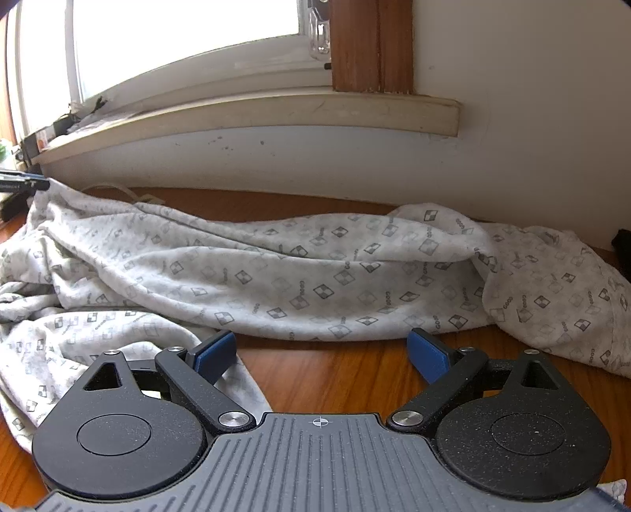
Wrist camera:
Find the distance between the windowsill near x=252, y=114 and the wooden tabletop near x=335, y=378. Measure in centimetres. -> 21.9 centimetres
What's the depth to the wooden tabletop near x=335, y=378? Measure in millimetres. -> 142 millimetres
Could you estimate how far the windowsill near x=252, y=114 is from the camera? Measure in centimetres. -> 23.2 centimetres
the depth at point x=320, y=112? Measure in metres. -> 0.215 metres
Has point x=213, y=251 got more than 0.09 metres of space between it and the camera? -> yes
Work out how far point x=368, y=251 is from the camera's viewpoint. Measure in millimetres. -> 182 millimetres
